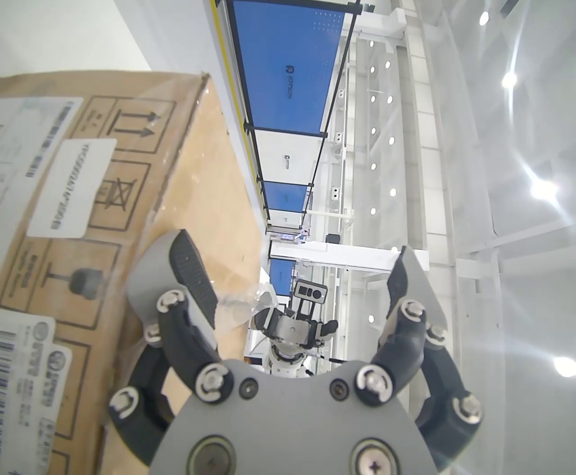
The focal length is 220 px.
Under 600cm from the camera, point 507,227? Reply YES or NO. YES.
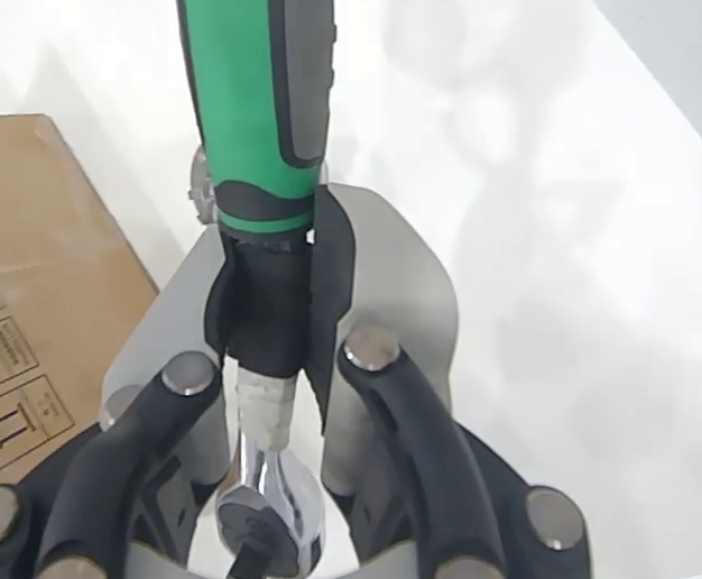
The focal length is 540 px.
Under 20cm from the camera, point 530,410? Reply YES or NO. NO.
